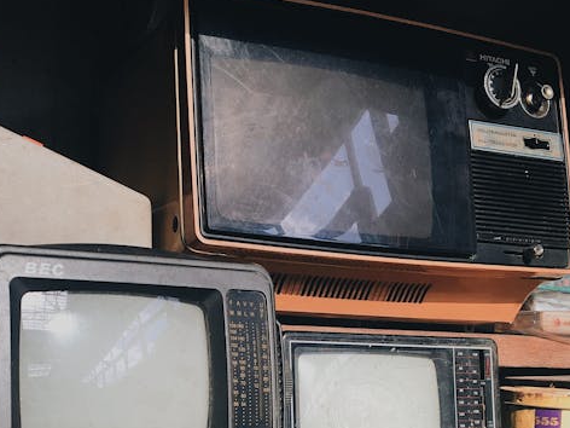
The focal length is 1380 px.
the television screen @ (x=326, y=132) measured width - 229 millimeters
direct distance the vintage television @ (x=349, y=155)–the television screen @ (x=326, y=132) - 23 millimeters
